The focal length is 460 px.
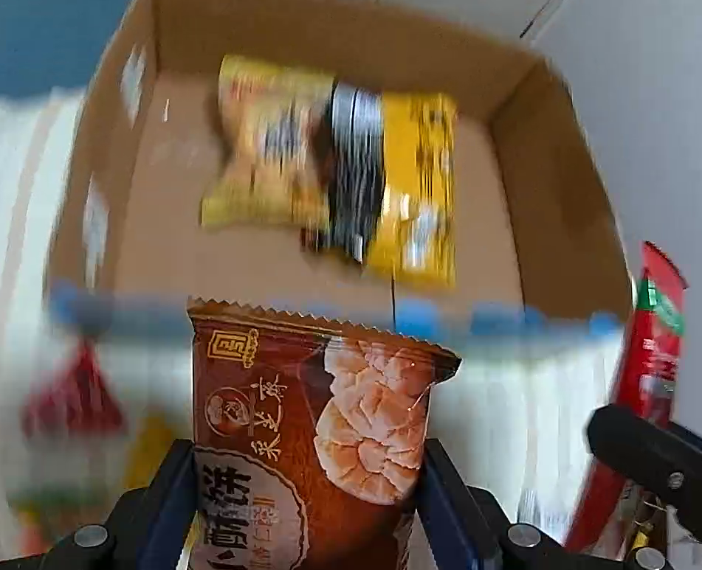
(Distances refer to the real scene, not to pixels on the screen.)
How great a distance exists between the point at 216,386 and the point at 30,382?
0.736ft

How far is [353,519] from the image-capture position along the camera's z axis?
0.094 m

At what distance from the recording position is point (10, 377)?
0.226 meters

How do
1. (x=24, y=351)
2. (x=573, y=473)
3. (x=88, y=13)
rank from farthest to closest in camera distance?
1. (x=88, y=13)
2. (x=573, y=473)
3. (x=24, y=351)

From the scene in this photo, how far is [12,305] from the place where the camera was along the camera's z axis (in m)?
0.241

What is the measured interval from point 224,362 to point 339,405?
26 mm

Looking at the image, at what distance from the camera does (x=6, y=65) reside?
665mm

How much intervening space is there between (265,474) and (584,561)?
0.226 ft

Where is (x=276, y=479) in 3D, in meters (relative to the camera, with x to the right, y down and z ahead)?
(-0.016, 0.042, 0.092)

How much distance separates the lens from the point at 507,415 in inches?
12.90

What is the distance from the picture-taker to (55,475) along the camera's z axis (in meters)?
0.216

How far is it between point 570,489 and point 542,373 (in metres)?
0.103

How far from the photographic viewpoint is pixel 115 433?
9.40 inches

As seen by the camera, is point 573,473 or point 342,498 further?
point 573,473

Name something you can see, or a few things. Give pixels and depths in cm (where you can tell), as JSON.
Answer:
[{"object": "brown snack packet", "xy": [308, 455], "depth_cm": 9.3}, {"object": "open cardboard box", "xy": [109, 122]}, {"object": "blue pillow", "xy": [21, 12], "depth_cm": 72.0}, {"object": "red packet", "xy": [73, 403], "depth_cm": 23.6}]

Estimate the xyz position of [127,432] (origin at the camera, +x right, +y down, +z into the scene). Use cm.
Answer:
(-13.5, 8.8, 24.2)

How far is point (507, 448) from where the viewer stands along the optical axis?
12.52 inches

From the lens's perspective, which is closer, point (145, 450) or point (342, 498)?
point (342, 498)
